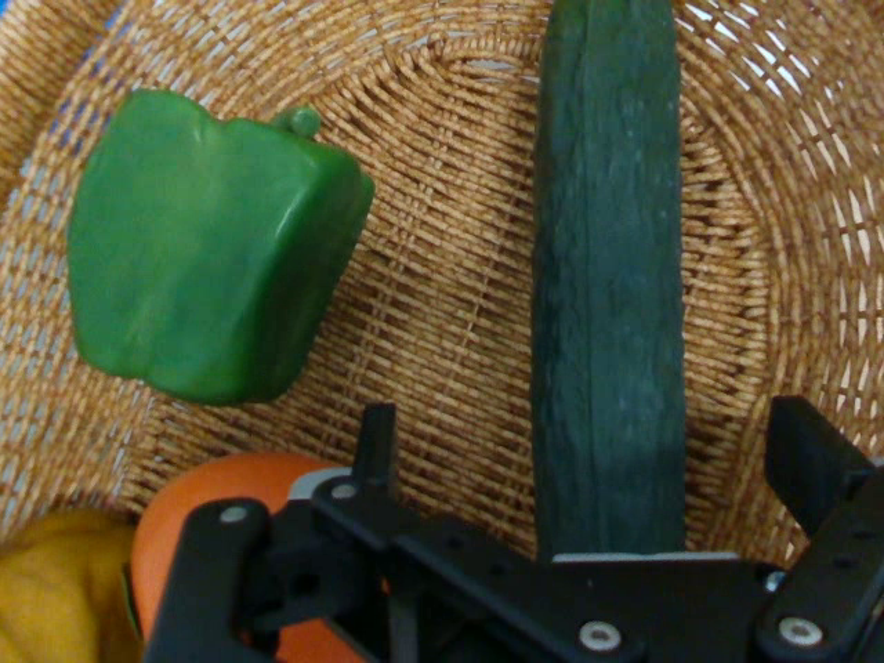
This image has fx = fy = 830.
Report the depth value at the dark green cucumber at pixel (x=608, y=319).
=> Roughly 196 millimeters
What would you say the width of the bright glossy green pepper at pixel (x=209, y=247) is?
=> Roughly 71 millimeters
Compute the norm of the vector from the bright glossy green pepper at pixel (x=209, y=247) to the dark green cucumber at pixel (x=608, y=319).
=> Roughly 98 millimeters
